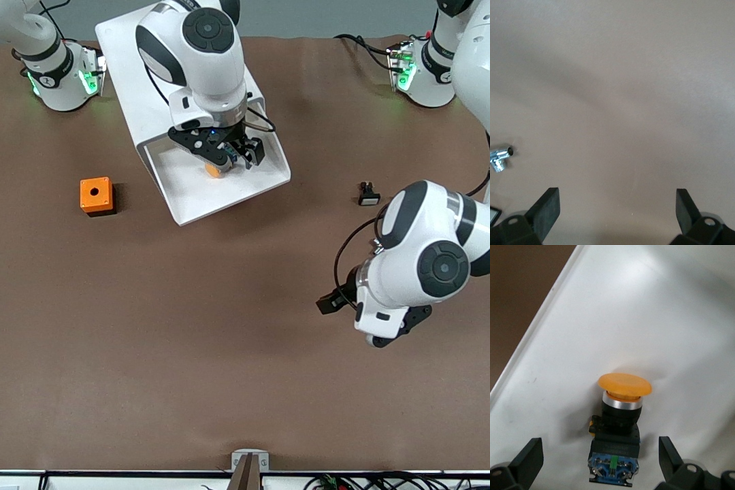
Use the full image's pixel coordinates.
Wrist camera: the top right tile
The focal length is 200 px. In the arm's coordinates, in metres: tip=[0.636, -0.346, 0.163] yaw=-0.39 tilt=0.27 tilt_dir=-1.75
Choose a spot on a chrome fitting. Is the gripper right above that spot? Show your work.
Chrome fitting: pixel (494, 157)
Where the gripper would land: (617, 127)
Offset right in the image ≈ -0.196 m
Offset up in the image ≈ -0.036 m
Image right, in the arm's axes = (cos(yaw), sin(yaw)) = (cos(-0.39), sin(-0.39)) = (0.925, -0.380)
Image up, in the arm's axes = (-sin(yaw), cos(yaw)) = (0.380, 0.925)
Move = offset right × image right + offset up × image up = -0.196 × (0.925, -0.380) + (-0.036) × (0.380, 0.925) = (-0.195, 0.041) m
Target = tip + move = (0.636, -0.346) + (-0.195, 0.041) = (0.441, -0.305) m
Distance to move = √((-0.195)² + 0.041²) = 0.199 m
Lined up (within 0.02 m)? 0.199 ≥ 0.02, so no
